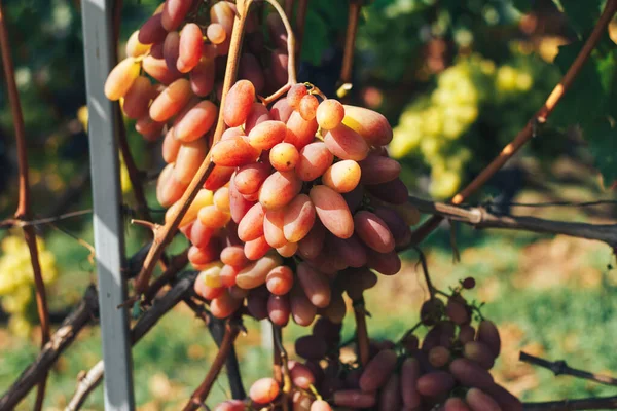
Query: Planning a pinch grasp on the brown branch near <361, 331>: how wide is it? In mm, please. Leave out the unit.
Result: 7
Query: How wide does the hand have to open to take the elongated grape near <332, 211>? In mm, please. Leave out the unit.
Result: 16
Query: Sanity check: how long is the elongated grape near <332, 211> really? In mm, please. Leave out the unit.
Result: 32
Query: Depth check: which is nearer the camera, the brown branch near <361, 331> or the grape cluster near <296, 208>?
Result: grape cluster
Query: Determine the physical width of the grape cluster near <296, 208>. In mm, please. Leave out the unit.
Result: 122
